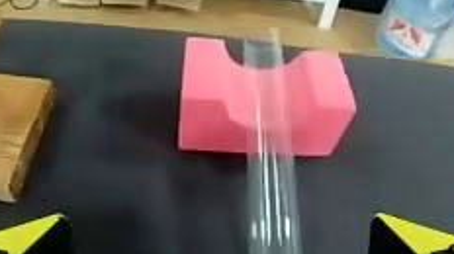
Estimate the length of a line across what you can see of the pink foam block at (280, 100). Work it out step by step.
Actual size ≈ 8.0 cm
Endpoints: (183, 93), (355, 106)
Size in pixels = √((355 - 183)² + (106 - 93)²) = 172 px
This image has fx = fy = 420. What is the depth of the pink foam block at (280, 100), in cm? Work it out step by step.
Distance = focal length × actual size / size in pixels = 420 × 8.0 / 172 = 19.5 cm
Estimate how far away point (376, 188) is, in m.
0.202
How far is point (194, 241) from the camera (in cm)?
16.8
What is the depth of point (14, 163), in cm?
16.2
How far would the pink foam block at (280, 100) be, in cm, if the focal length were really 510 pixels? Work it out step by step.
Distance = focal length × actual size / size in pixels = 510 × 8.0 / 172 = 23.7 cm
